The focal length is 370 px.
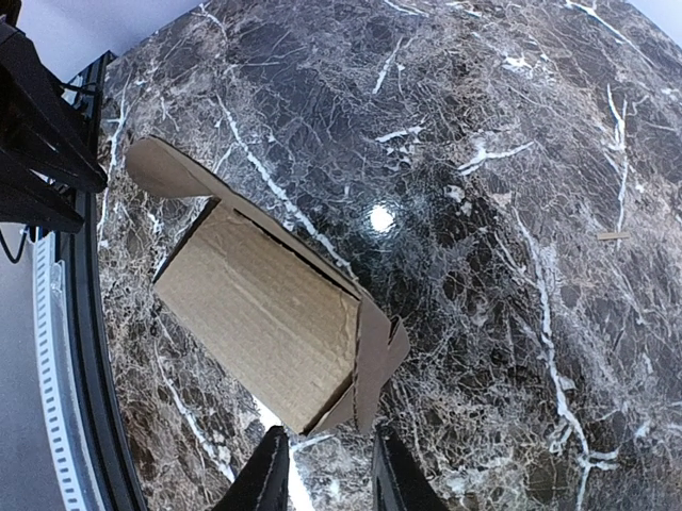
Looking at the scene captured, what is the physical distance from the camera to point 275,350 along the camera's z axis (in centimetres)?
14.5

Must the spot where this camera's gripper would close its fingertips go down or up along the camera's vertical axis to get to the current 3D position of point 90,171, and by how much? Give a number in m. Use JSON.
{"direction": "up", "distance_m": 0.088}

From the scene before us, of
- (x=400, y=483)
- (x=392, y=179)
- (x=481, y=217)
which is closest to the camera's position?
(x=400, y=483)

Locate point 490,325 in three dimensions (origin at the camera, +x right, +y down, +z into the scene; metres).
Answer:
(0.105, 0.045, 0.221)

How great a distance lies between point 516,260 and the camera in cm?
23.0

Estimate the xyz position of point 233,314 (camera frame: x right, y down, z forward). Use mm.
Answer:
(-42, 25, 155)

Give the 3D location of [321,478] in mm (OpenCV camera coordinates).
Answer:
(-7, 149, 215)

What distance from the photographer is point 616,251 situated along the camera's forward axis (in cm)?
21.0

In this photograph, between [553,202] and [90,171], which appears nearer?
[90,171]

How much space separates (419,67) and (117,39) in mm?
543

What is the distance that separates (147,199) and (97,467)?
0.270 metres

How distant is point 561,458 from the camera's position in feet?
0.587

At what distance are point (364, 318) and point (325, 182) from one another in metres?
0.181

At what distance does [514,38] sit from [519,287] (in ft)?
0.843

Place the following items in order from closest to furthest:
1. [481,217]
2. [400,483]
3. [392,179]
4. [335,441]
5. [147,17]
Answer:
[400,483], [335,441], [481,217], [392,179], [147,17]

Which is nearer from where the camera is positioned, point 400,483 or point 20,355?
point 400,483

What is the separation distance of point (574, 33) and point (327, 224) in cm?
33.7

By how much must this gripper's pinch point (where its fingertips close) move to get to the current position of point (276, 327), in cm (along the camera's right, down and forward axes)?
(-2.3, -2.3, 5.5)

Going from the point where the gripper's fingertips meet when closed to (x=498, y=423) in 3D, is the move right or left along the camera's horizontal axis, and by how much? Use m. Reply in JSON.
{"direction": "right", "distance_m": 0.106}

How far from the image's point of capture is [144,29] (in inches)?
19.65

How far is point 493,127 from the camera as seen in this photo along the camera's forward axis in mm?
266

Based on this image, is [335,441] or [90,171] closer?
[90,171]

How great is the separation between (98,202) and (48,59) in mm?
405

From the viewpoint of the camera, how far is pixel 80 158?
0.123 metres

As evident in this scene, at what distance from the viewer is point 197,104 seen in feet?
1.196

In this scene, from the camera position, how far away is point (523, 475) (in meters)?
0.183

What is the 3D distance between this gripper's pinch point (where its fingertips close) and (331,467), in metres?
0.151
